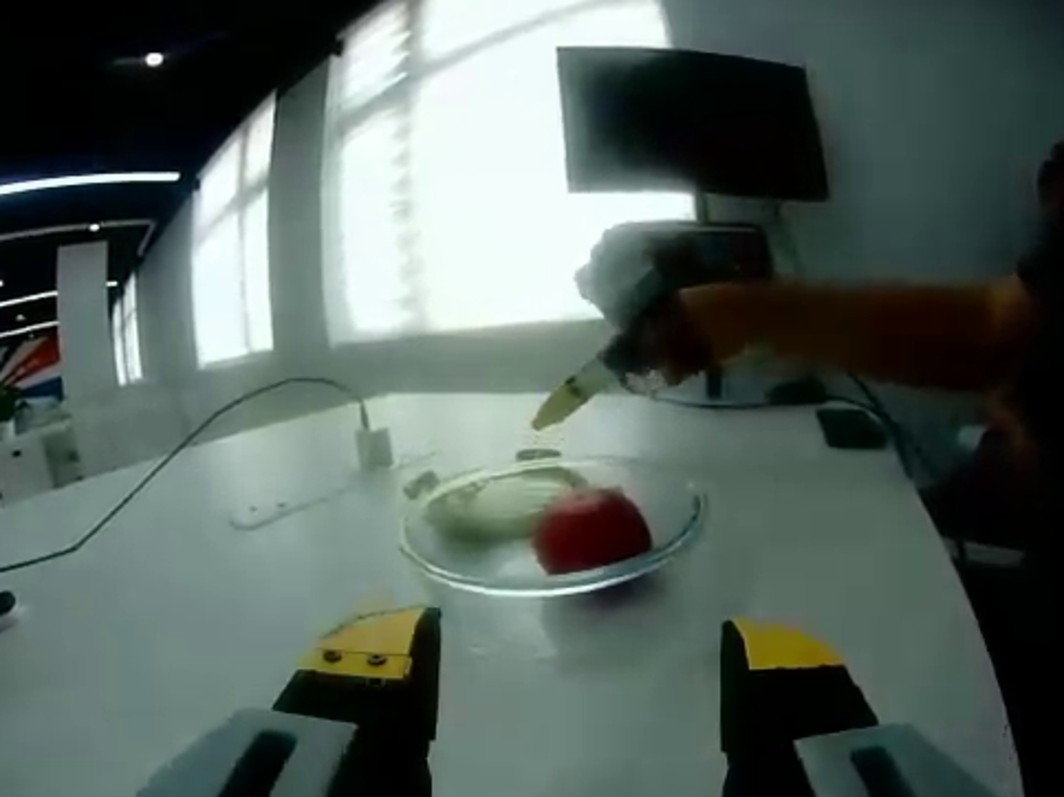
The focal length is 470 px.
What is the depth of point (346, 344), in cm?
210.7
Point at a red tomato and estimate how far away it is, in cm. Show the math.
Location: (591, 527)
Opposite edges: (533, 545), (639, 514)
Span in the image = √((639 − 533)² + (545 − 514)²) = 110 px
Physical span ≈ 6.4 cm
Distance = focal length × physical span ÷ span in the image = 470 × 6.4 ÷ 110 = 27.3 cm
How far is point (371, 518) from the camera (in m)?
0.402
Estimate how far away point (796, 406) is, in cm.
75.3
